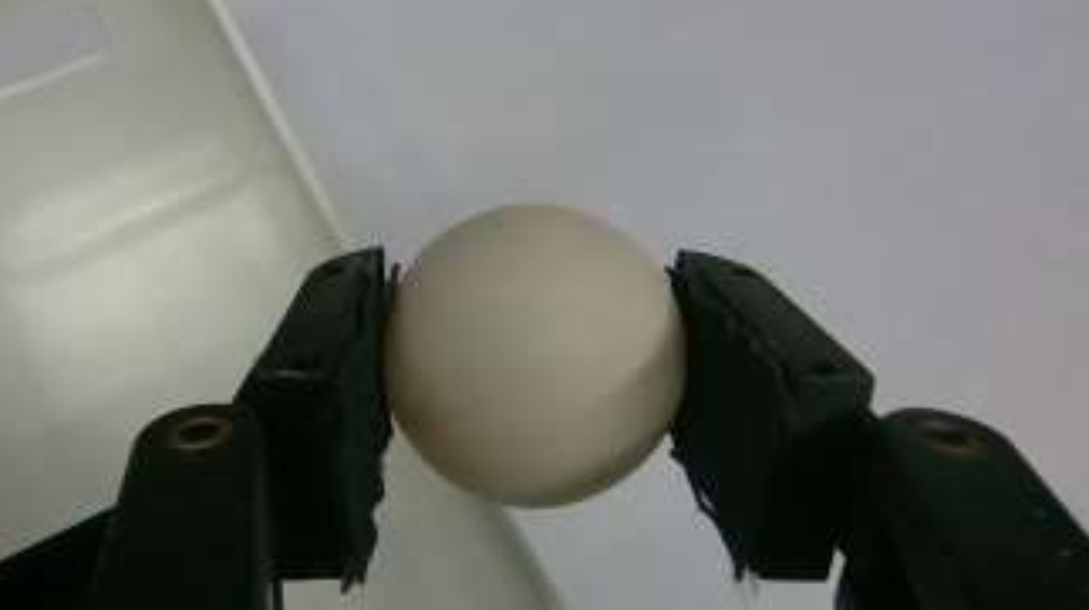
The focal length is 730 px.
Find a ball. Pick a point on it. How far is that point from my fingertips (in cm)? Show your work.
Where the fingertips would meet: at (524, 335), depth ≈ 11.4 cm
Ball: at (534, 345), depth ≈ 8.2 cm
Ahead = object depth - fingertip depth = 8.2 - 11.4 = -3.2 cm
Right of the fingertips ≈ -0.1 cm
Down from the fingertips ≈ -0.1 cm
Straight-line distance = sqrt(ahead^2 + right^2 + down^2) = sqrt((-3.2)^2 + (-0.1)^2 + (-0.1)^2) = 3.2 cm
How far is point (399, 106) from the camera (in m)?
0.28
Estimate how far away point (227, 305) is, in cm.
24.2
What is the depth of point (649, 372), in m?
0.09
